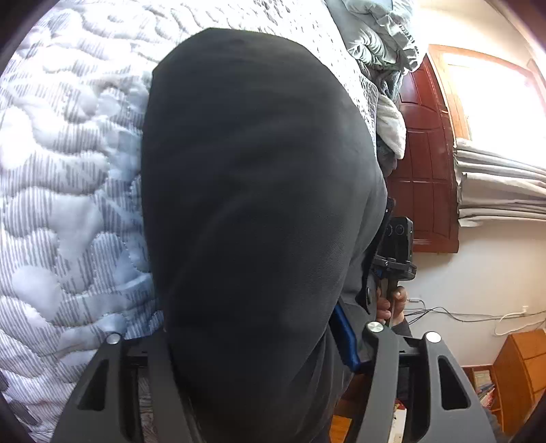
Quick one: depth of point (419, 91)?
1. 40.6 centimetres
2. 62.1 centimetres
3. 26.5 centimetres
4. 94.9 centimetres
4
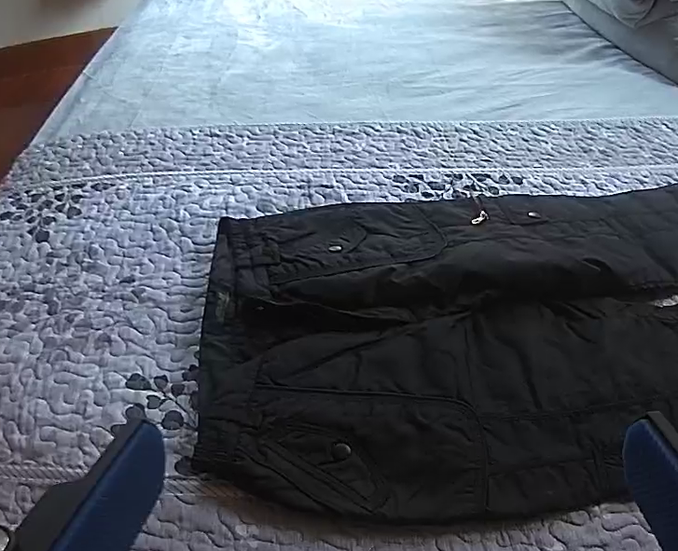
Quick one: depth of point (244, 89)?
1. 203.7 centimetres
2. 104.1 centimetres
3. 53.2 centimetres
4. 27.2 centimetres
2
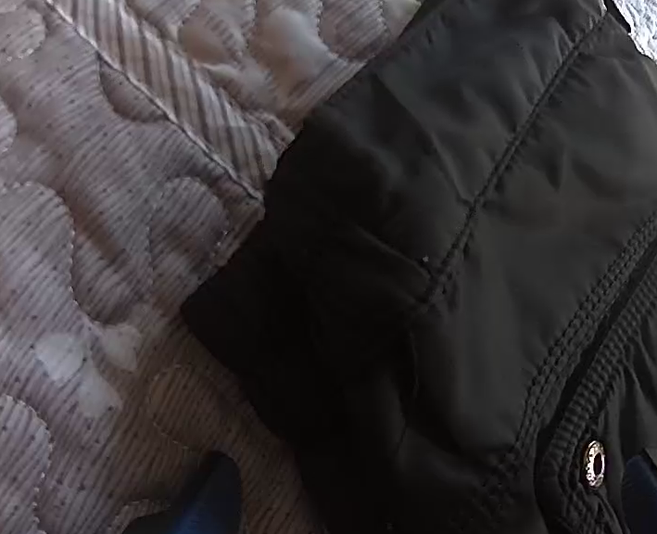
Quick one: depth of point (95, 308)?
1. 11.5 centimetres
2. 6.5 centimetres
1
